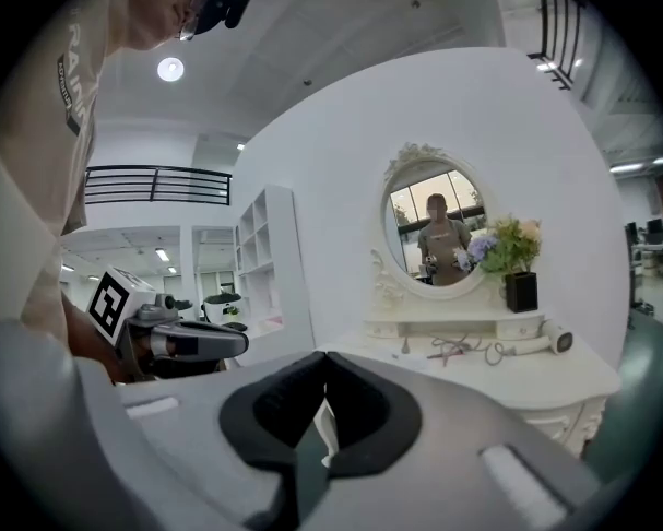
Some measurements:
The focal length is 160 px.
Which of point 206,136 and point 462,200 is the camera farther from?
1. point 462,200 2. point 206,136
2
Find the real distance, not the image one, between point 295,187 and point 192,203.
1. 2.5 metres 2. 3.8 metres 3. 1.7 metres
1
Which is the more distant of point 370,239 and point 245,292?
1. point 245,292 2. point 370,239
1
